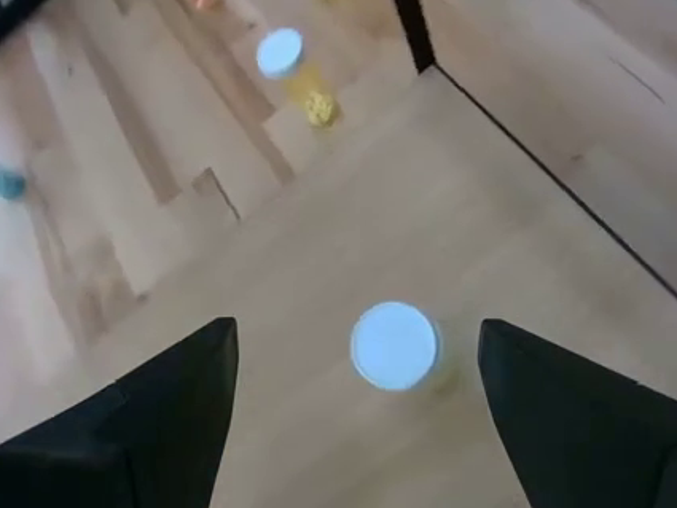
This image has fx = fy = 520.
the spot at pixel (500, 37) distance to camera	29 cm
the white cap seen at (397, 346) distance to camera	15 cm
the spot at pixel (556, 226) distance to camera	21 cm
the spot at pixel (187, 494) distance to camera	8 cm
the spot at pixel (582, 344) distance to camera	19 cm
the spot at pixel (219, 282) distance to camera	25 cm
